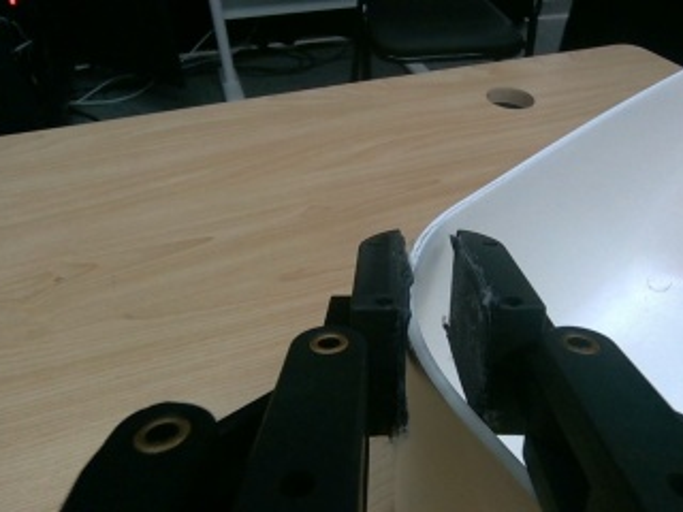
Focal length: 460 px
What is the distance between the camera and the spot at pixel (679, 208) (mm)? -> 241 mm
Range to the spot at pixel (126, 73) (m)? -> 1.961 m
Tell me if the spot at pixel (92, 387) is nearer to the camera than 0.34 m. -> Yep
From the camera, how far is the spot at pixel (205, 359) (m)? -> 0.255 m
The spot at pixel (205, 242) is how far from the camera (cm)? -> 32.3 cm
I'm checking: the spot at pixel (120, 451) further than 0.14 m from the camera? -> Nope
